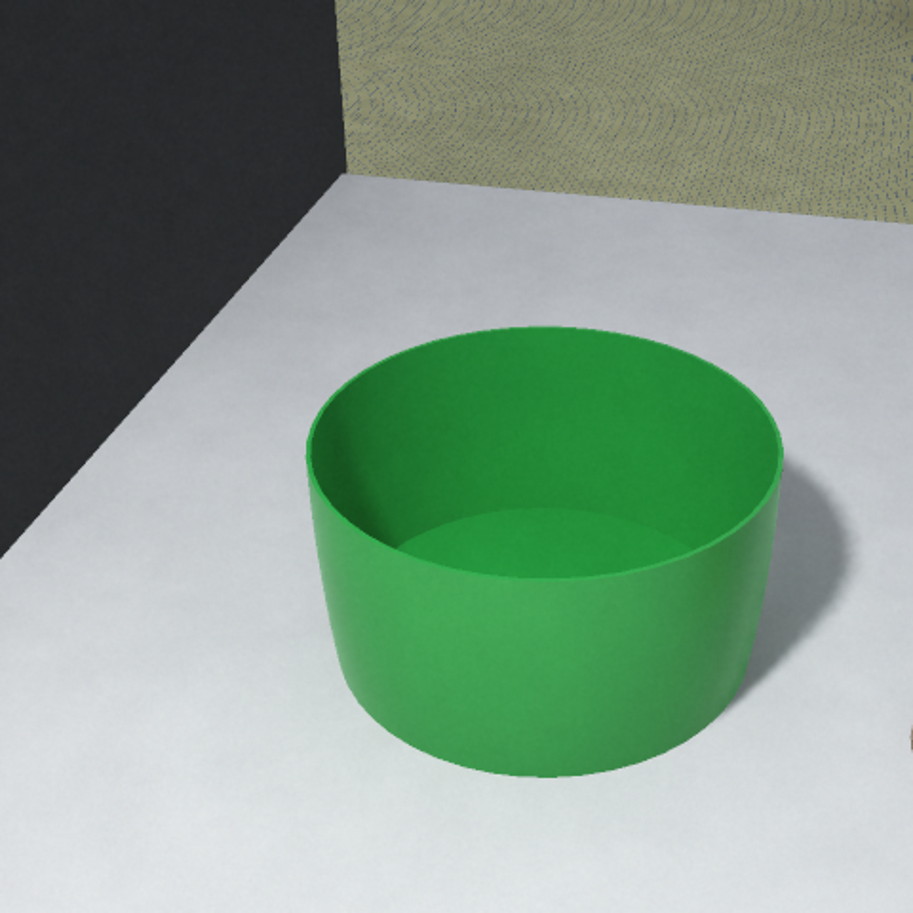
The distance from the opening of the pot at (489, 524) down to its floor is 11 cm.
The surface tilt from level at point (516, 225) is 0°.
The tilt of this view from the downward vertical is 57°.
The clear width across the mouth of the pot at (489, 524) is 21 cm.
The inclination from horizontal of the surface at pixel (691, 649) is 87°.
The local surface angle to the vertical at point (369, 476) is 3°.
